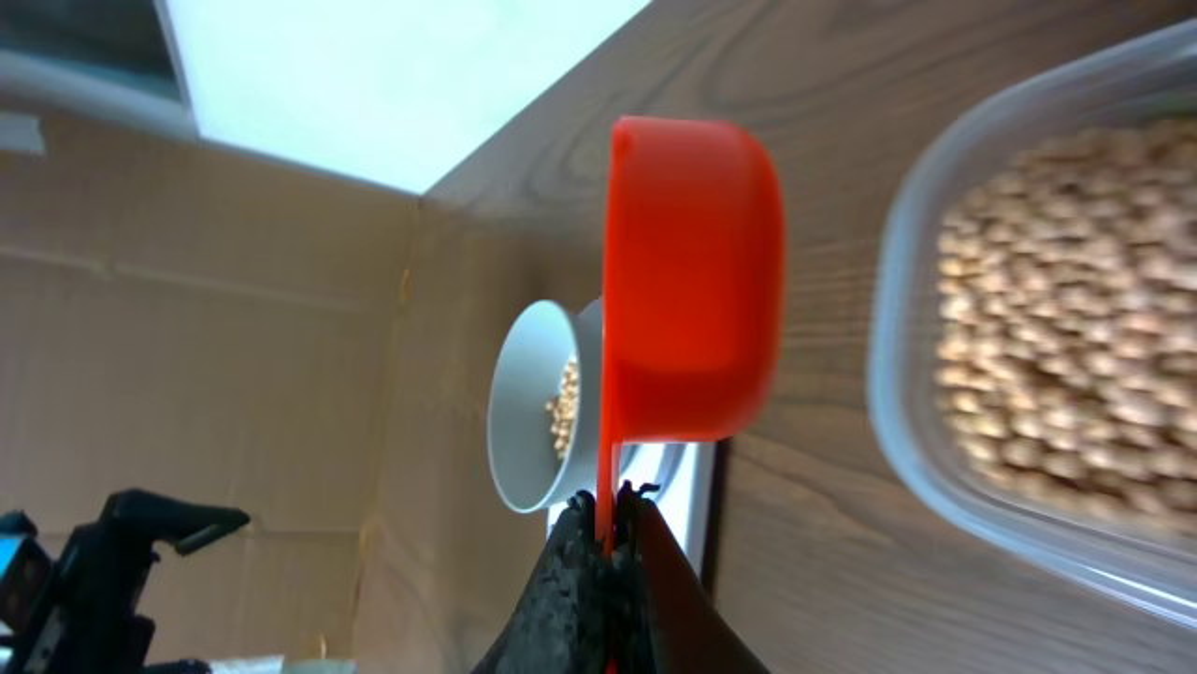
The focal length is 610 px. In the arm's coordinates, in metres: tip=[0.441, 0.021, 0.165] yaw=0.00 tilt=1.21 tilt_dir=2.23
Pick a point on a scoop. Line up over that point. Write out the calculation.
Scoop: at (696, 218)
Where the gripper would land: (1098, 576)
Error right in the image ≈ 0.025 m, ignoring height (the point only appears left of the landing spot because of the viewpoint)
Error up in the image ≈ 0.049 m
Image right, in the arm's axes = (cos(yaw), sin(yaw)) = (cos(0.00), sin(0.00)) = (1.000, 0.000)
Image up, in the arm's axes = (-sin(yaw), cos(yaw)) = (0.000, 1.000)
Move = error right × image right + error up × image up = 0.025 × (1.000, 0.000) + 0.049 × (0.000, 1.000) = (0.025, 0.049) m
Goal = tip + move = (0.441, 0.021) + (0.025, 0.049) = (0.466, 0.070) m
Length of the move = √(0.025² + 0.049²) = 0.055 m
Lined up already (within 0.02 m)? 0.055 ≥ 0.02, so no
